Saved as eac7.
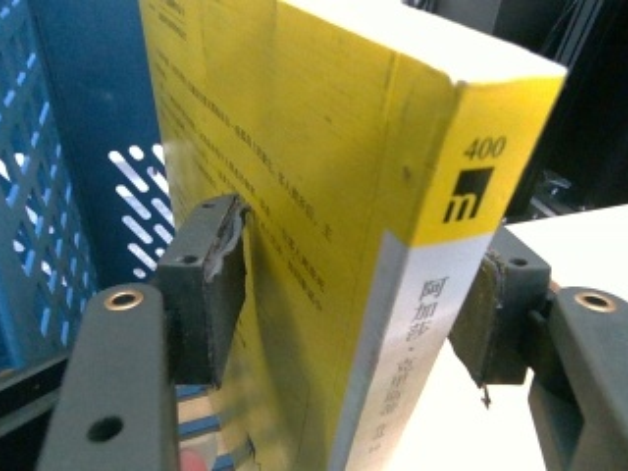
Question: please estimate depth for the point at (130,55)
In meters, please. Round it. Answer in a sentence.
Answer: I'd say 0.18 m.

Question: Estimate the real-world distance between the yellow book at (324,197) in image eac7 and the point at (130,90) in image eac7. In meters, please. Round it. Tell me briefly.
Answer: Roughly 0.16 m.

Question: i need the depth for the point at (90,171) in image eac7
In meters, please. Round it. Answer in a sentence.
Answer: The depth is 0.21 m.

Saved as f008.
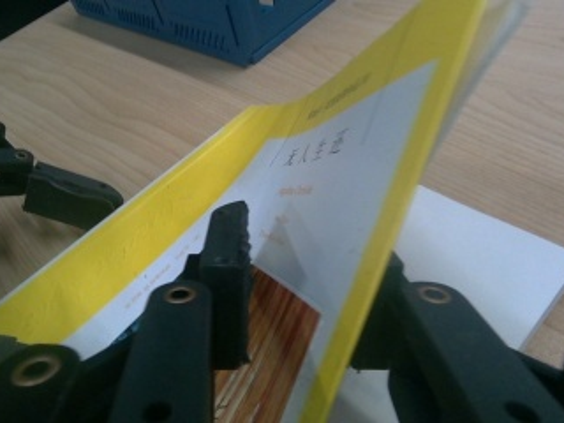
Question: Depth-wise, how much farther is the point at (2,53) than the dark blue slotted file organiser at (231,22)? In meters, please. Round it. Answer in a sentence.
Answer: I'd say 0.13 m.

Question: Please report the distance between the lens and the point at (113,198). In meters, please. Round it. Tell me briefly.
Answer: Somewhere near 0.17 m.

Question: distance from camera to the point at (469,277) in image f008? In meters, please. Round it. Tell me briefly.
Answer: Close to 0.14 m.

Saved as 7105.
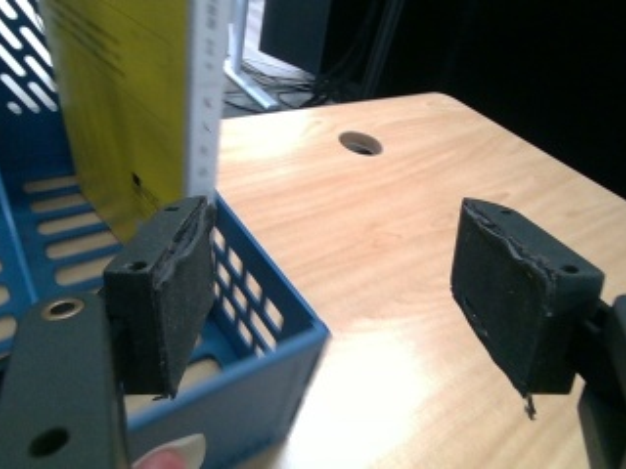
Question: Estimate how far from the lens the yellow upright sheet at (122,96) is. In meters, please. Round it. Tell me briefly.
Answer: Looks like 0.20 m.

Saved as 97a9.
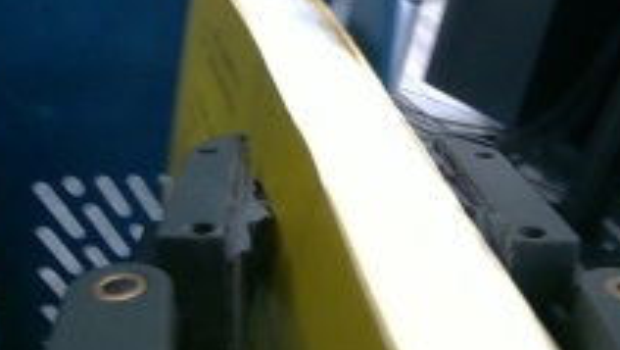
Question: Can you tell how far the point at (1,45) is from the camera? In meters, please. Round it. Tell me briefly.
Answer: 0.19 m or so.

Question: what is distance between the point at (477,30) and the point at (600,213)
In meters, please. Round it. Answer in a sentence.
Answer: I'd say 0.65 m.

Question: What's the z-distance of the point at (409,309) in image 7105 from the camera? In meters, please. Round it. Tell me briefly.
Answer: Roughly 0.29 m from the viewpoint.

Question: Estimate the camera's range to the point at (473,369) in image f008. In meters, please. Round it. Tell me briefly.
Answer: Somewhere near 0.05 m.

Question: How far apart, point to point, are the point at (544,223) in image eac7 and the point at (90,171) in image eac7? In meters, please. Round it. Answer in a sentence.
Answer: It comes to 0.42 m.

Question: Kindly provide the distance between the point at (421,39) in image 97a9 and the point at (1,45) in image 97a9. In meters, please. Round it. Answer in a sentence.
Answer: I get 2.13 m.

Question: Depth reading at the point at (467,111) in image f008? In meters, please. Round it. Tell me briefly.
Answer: Roughly 0.19 m.

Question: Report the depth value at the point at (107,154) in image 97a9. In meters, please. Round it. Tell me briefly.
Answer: 0.22 m, roughly.

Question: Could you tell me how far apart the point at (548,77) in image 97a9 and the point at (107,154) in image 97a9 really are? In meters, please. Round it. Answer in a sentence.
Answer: It's about 1.68 m.

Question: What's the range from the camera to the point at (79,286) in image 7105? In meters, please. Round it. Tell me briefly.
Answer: About 0.25 m from the camera.

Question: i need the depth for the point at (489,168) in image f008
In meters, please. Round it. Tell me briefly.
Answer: 0.16 m, roughly.

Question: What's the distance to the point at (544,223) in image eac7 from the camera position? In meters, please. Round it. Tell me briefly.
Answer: Depth: 0.45 m.

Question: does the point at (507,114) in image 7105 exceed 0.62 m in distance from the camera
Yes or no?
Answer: Yes.

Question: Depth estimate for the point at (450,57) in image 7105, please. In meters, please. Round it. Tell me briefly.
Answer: 1.47 m, roughly.

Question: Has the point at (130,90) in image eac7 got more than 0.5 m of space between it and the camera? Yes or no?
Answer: No.

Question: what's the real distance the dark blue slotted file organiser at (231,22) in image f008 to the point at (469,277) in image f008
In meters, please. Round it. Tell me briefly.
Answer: About 0.18 m, straight-line.

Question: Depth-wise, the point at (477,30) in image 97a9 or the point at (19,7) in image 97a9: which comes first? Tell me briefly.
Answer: Should be the point at (19,7) in image 97a9.

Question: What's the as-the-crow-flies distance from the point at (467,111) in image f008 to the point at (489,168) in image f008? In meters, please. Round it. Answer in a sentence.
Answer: My estimate is 0.04 m.

